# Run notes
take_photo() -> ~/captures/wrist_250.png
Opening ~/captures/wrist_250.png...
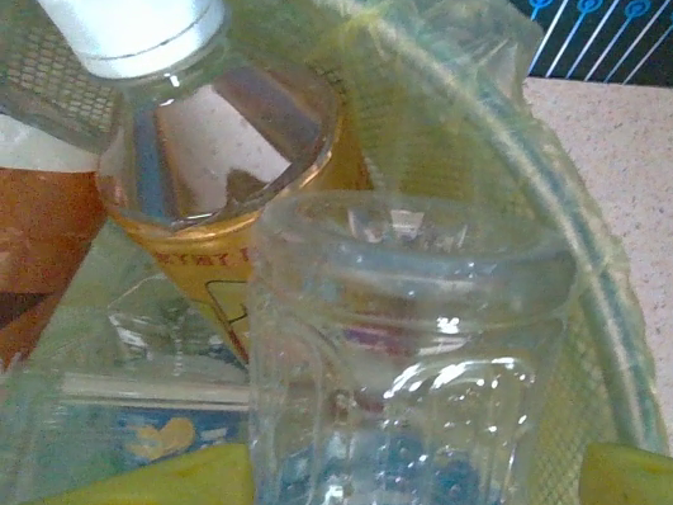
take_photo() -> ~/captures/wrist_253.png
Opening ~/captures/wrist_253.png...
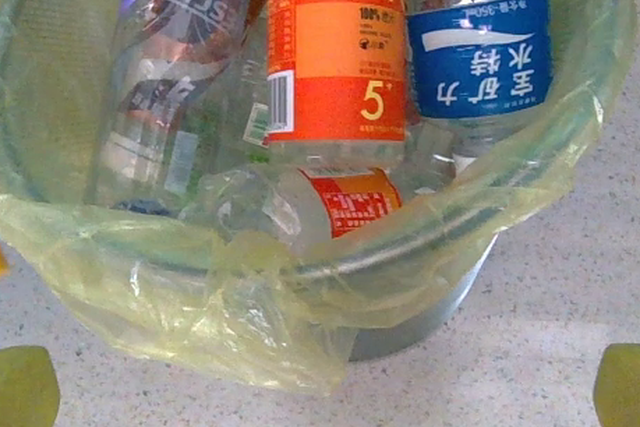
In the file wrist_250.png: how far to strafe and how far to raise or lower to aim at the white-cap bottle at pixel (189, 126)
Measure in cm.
Left: 4.7 centimetres, up: 5.6 centimetres.
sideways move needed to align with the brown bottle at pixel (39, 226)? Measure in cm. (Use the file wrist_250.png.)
Left: 9.5 centimetres.
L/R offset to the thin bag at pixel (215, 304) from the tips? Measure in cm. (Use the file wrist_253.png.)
Left: 3.1 centimetres.
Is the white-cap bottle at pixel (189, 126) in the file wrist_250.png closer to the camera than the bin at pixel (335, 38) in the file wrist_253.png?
Yes.
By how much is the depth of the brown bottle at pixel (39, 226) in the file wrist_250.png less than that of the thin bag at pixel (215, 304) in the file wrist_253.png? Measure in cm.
3.3 centimetres.
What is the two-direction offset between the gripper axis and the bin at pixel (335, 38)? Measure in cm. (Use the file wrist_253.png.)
Right: 0.5 centimetres, up: 2.5 centimetres.
